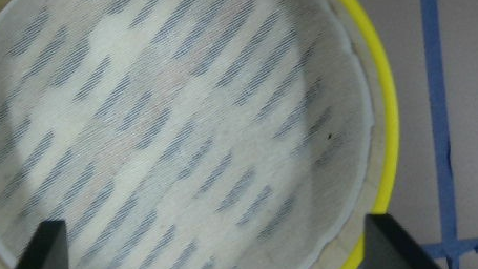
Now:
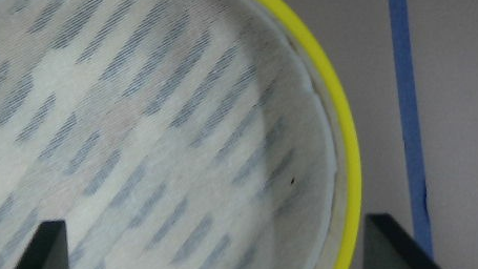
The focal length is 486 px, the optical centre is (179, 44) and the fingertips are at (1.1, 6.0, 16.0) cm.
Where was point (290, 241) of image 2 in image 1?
[327, 190]
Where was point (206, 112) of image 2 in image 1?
[250, 73]
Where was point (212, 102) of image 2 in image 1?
[256, 63]
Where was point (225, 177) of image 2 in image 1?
[267, 132]
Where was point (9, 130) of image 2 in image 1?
[68, 90]
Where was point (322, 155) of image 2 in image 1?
[358, 111]
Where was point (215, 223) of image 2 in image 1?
[258, 174]
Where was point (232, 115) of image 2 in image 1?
[275, 75]
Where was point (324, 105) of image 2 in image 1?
[362, 65]
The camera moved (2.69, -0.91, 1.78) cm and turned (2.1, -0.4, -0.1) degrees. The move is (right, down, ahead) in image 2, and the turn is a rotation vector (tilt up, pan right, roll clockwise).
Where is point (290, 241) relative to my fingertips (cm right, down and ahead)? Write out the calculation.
Same point in image 1: (327, 190)
Lens distortion: small
Without the rotation = (327, 190) rotated by (-2.1, 0.4, 0.1) degrees = (332, 210)
Parallax in x = 332 − 290 = 42 px
Pixels from centre = 332 − 179 = 153 px
Depth = (focal length × move right − pixels from centre × move ahead) / parallax = (486 × 2.69 − 153 × 1.78) / 42 = (1307.34 − 272.34) / 42 = 1035 / 42 = 24.6 cm
Right of the camera = (x − centre x) × depth / focal length = (290 − 179) × 24.6 / 486 = 5.6 cm
Down from the camera = (y − centre y) × depth / focal length = (241 − 44) × 24.6 / 486 = 10.0 cm
From the fingertips = (right, down, depth) − fingertips = (5.6, 10.0, 24.6) − (1.1, 6.0, 16.0) = (4.5, 4.0, 8.6) cm
If I closed now, would that point be between the fingertips? no
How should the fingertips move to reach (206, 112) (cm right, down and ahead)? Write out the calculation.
Same point in image 1: (250, 73)
Lens distortion: small
Without the rotation = (250, 73) rotated by (-2.1, 0.4, 0.1) degrees = (254, 91)
Parallax in x = 254 − 206 = 48 px
Pixels from centre = 254 − 179 = 75 px
Depth = (focal length × move right − pixels from centre × move ahead) / parallax = (486 × 2.69 − 75 × 1.78) / 48 = (1307.34 − 133.5) / 48 = 1173.84 / 48 = 24.5 cm
Right of the camera = (x − centre x) × depth / focal length = (206 − 179) × 24.5 / 486 = 1.4 cm
Down from the camera = (y − centre y) × depth / focal length = (112 − 44) × 24.5 / 486 = 3.4 cm
From the fingertips = (right, down, depth) − fingertips = (1.4, 3.4, 24.5) − (1.1, 6.0, 16.0) = (0.3, -2.6, 8.5) cm
If I closed now, would that point be between the fingertips? no
